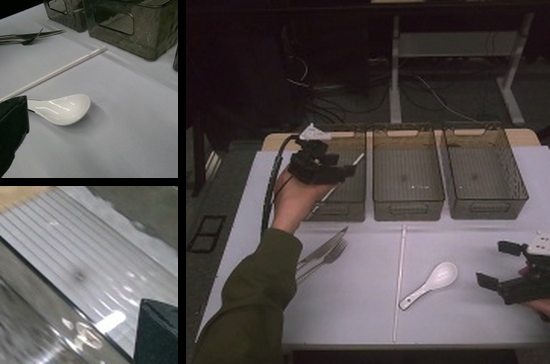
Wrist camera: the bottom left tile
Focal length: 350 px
1. Let me know the depth of the surface at (x=19, y=269).
a) 28.3 inches
b) 52.7 inches
c) 15.2 inches
d) 8.2 inches
d) 8.2 inches
2. I'm trying to figure out how much farther back the surface at (x=156, y=205) is than the surface at (x=39, y=358). Any idea?
a) 3.6 inches
b) 1.6 inches
c) 7.7 inches
d) 16.9 inches
a) 3.6 inches
3. If I'm looking through this camera, how far away is the surface at (x=34, y=288)?
a) 8.2 inches
b) 16.4 inches
a) 8.2 inches
4. Range to the surface at (x=175, y=280)?
a) 7.5 inches
b) 13.0 inches
b) 13.0 inches
